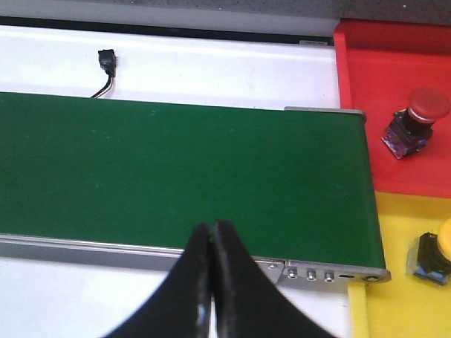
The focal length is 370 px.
Input: The red button located at x=430, y=104, left or right of the fingertips, and how much (centimeters)?
Output: 20.3 centimeters to the right.
Input: Give the up/down error between the gripper's forward axis and the yellow tray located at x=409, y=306, measured in the wrist camera view. [centimeters]
Output: 17.2 centimeters down.
Input: Estimate how far from the lens the yellow tray is. [centimeters]
Output: Roughly 32.6 centimeters.
